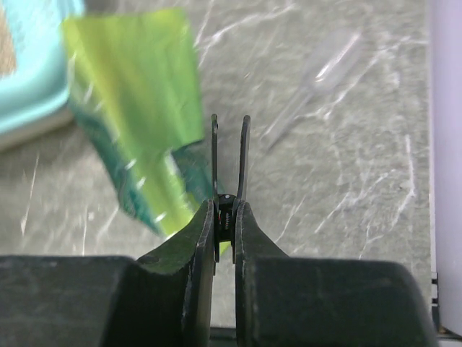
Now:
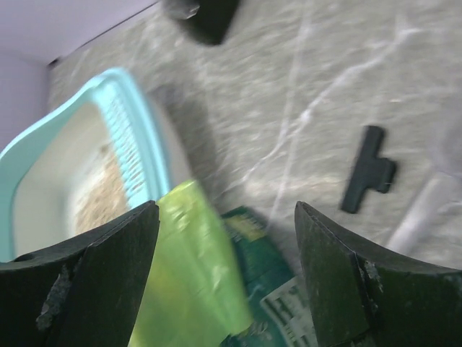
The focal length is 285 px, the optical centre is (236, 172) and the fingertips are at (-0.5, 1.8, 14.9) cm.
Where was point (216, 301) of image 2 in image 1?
[180, 114]
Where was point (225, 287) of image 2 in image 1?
[191, 103]
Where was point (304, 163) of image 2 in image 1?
[212, 71]
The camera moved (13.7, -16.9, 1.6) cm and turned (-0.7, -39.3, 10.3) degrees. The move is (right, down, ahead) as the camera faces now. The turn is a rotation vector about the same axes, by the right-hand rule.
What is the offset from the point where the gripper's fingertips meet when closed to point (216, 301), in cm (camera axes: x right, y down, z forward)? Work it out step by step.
Same point in image 1: (180, 114)
Lens distortion: small
Without the rotation = (180, 114) rotated by (0.7, 39.3, -10.3) degrees = (376, 97)
Shift in y = 97 − 301 = -204 px
Pixels from centre = 97 − 172 = -75 px
Depth = (focal length × move down − pixels from centre × move ahead) / shift = (285 × (-16.9) − (-75) × 1.6) / (-204) = (-4816.5 − (-120)) / (-204) = -4696.5 / (-204) = 23.0 cm
Right of the camera ≈ -1.7 cm
Down from the camera ≈ 10.6 cm
From the fingertips = (right, down, depth) − fingertips = (-1.7, 10.6, 23.0) − (-0.5, 1.8, 14.9) = (-1.2, 8.8, 8.1) cm
Between the fingers? no
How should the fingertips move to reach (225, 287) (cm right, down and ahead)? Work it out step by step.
Same point in image 1: (191, 103)
Lens distortion: small
Without the rotation = (191, 103) rotated by (0.7, 39.3, -10.3) degrees = (387, 81)
Shift in y = 81 − 287 = -206 px
Pixels from centre = 81 − 172 = -91 px
Depth = (focal length × move down − pixels from centre × move ahead) / shift = (285 × (-16.9) − (-91) × 1.6) / (-206) = (-4816.5 − (-145.6)) / (-206) = -4670.9 / (-206) = 22.7 cm
Right of the camera = (x − centre x) × depth / focal length = (225 − 236) × 22.7 / 285 = -0.9 cm
Down from the camera = (y − centre y) × depth / focal length = (287 − 172) × 22.7 / 285 = 9.2 cm
From the fingertips = (right, down, depth) − fingertips = (-0.9, 9.2, 22.7) − (-0.5, 1.8, 14.9) = (-0.4, 7.4, 7.8) cm
Between the fingers? no
